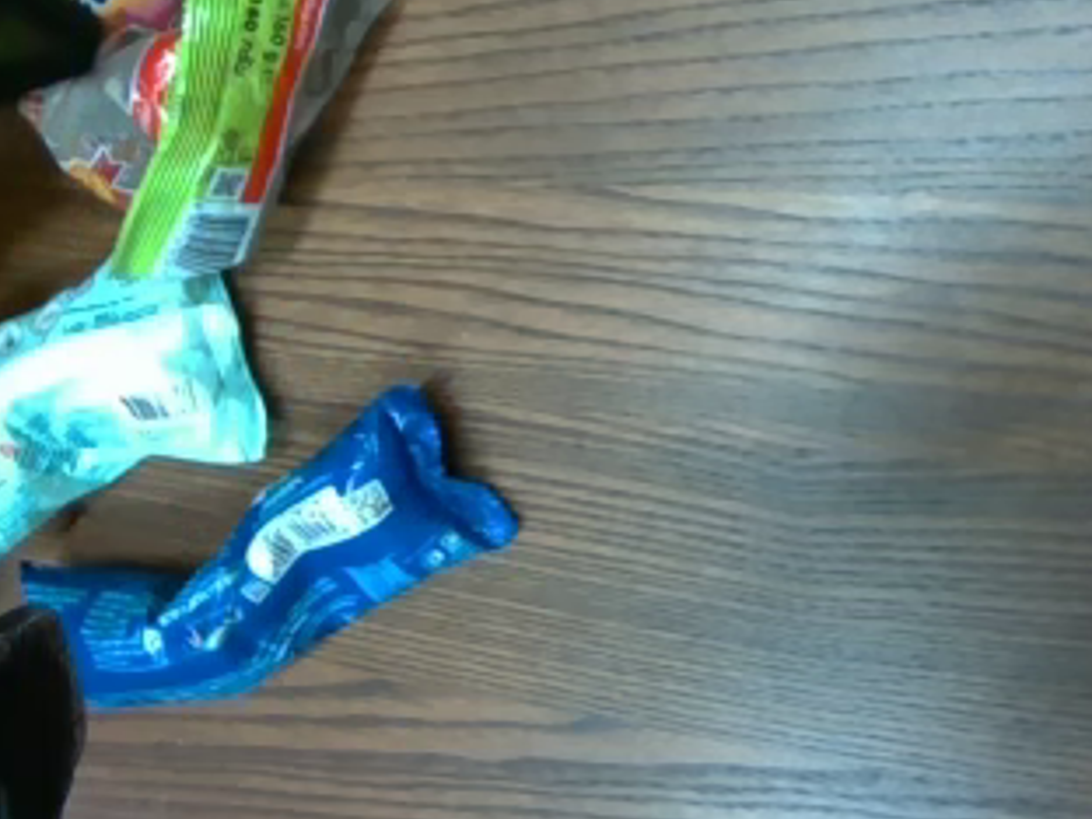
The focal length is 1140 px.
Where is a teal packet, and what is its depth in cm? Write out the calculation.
Pixel: (106, 383)
Opposite edges: (53, 299), (120, 476)
Size in the image = √((120 − 53)² + (476 − 299)²) = 189 px
True size ≈ 6.2 cm
Distance from the camera = focal length × true size ÷ size in the image = 1140 × 6.2 ÷ 189 = 37.4 cm
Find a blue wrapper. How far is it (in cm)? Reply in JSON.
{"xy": [369, 519], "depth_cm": 33.6}
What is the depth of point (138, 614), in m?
0.358
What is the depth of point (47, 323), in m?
0.362
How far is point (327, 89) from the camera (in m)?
0.360
